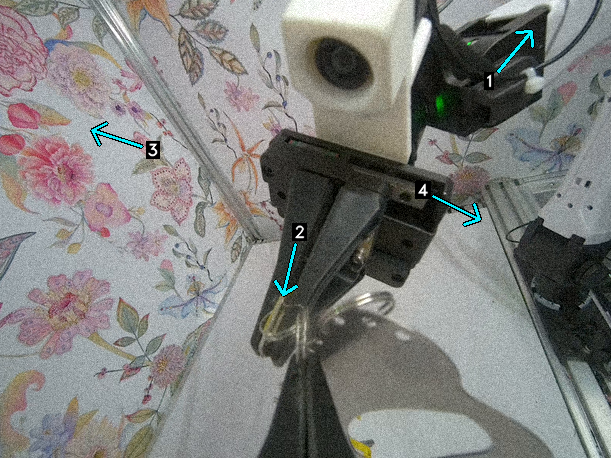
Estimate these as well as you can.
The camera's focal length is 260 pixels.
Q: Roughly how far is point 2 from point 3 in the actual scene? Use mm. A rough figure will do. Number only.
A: 692
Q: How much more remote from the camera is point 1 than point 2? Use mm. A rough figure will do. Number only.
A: 64
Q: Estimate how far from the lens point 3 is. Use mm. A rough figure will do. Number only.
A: 567
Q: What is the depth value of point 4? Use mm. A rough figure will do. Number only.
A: 600
